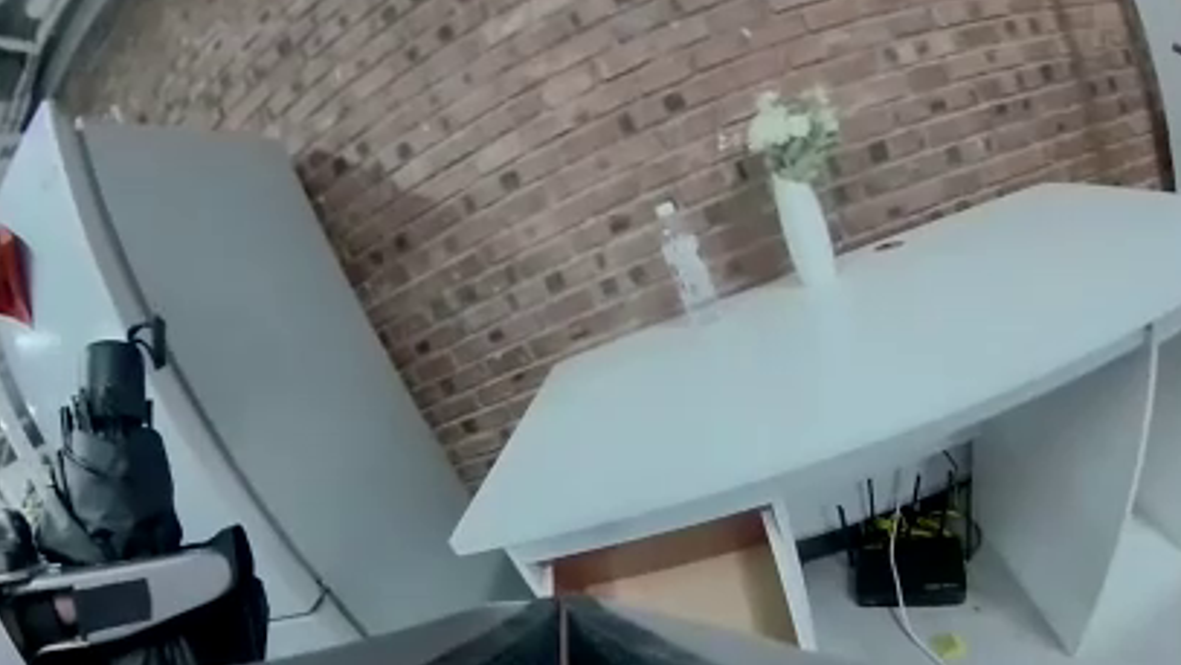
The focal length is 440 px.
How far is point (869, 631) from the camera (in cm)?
75.5
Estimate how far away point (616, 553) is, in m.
0.563
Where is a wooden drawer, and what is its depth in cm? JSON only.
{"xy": [665, 576], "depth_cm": 55.7}
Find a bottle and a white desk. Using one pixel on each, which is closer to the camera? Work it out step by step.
Bottle: at (677, 259), depth ≈ 72.5 cm
White desk: at (892, 344), depth ≈ 42.0 cm
Depths: 42.0 < 72.5
Answer: white desk
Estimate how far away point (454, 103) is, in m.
0.792
